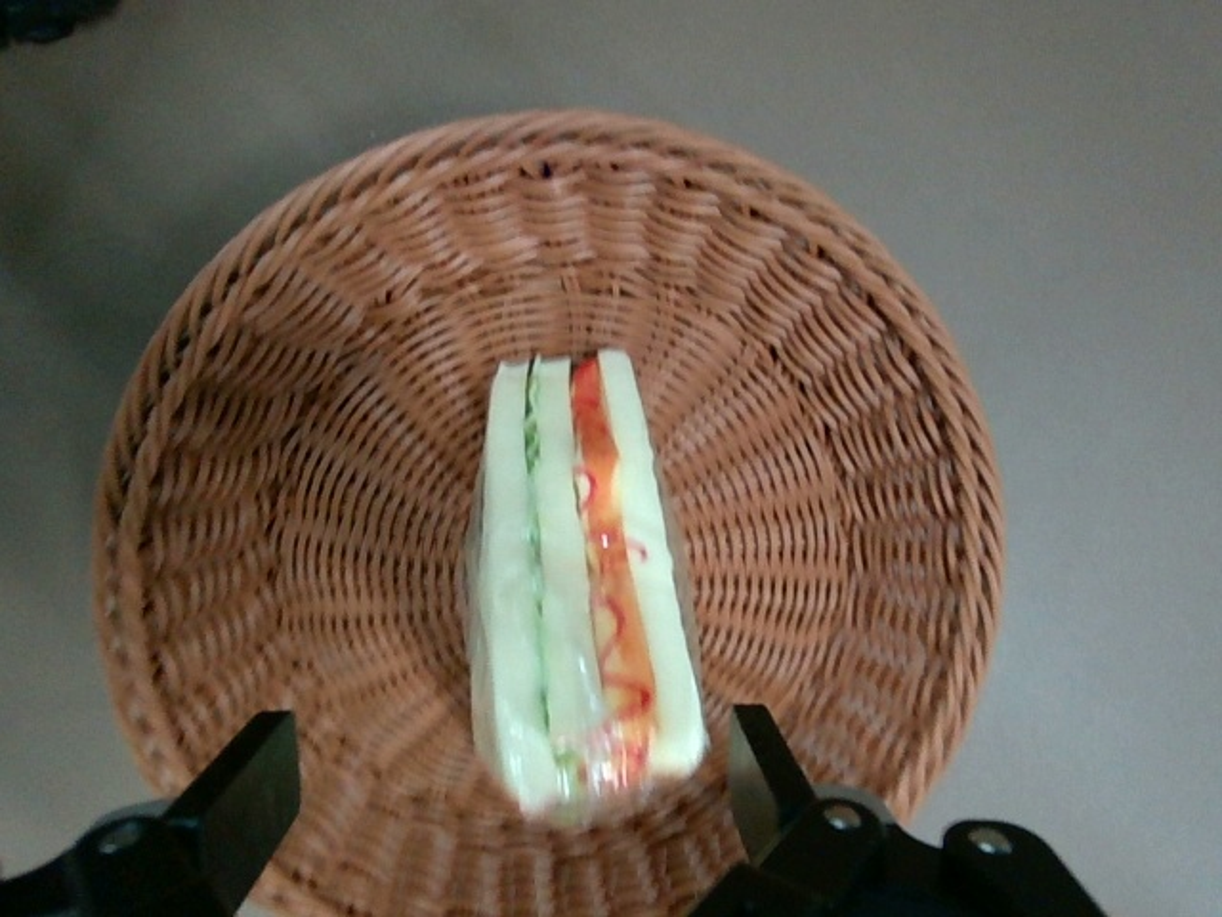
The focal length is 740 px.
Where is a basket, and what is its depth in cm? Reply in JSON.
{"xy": [291, 469], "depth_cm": 27.3}
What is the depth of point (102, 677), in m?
0.28
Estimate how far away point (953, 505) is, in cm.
25.7
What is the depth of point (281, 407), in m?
0.26
